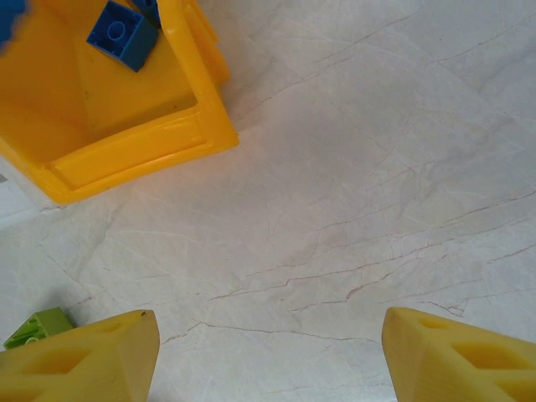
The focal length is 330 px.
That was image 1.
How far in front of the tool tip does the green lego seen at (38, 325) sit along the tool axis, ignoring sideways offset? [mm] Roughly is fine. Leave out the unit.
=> 83
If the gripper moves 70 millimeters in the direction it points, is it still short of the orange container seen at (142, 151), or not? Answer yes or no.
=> Yes
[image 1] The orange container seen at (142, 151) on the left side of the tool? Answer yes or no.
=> Yes
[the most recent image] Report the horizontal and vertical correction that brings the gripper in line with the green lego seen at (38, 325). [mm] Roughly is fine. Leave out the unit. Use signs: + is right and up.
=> (-146, -89)
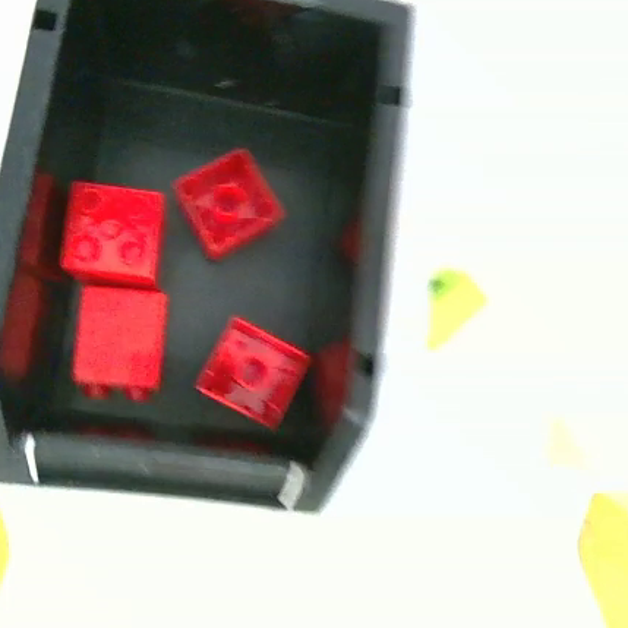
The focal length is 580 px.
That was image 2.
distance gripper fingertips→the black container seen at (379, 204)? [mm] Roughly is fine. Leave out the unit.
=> 117
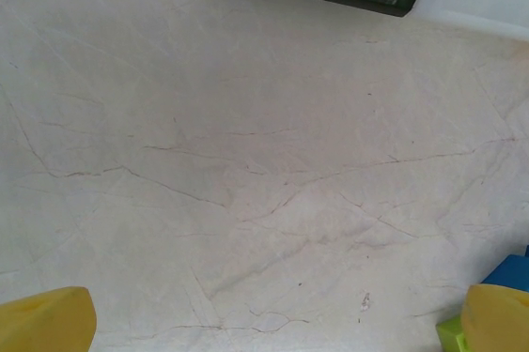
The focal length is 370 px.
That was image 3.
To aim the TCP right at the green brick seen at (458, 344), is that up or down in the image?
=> down
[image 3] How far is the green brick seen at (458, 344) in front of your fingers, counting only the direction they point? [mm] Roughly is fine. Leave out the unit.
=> 82
